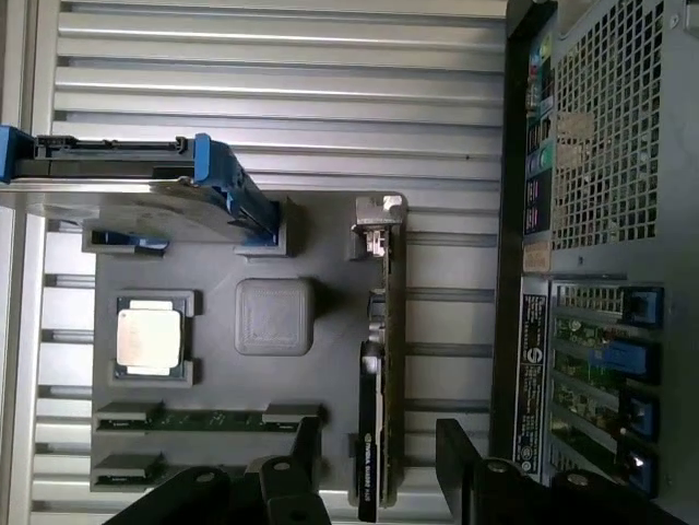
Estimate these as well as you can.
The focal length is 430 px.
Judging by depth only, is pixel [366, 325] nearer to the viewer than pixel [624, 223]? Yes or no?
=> no
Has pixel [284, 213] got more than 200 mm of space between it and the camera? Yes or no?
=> yes
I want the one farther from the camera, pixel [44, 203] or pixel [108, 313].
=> Of pixel [44, 203] and pixel [108, 313], the more remote from the camera is pixel [108, 313].
